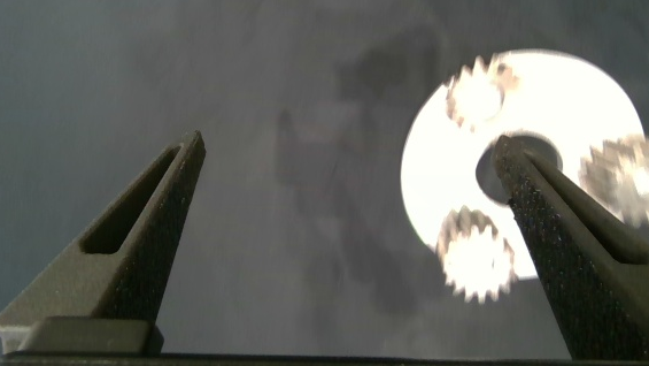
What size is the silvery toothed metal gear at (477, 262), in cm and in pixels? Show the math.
Physical size ≈ 5.1 cm
Edge pixels: (462, 207), (487, 295)
Apparent size = √((487 − 462)² + (295 − 207)²) = 91 px
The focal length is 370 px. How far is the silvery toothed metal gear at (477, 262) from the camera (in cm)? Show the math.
Depth = focal length × physical size / apparent size = 370 × 5.1 / 91 = 20.7 cm
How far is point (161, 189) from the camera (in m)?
0.095
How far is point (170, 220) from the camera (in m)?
0.099
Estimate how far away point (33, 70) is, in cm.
25.2
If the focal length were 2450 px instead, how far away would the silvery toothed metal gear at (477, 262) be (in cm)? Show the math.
Depth = focal length × physical size / apparent size = 2450 × 5.1 / 91 = 137.3 cm
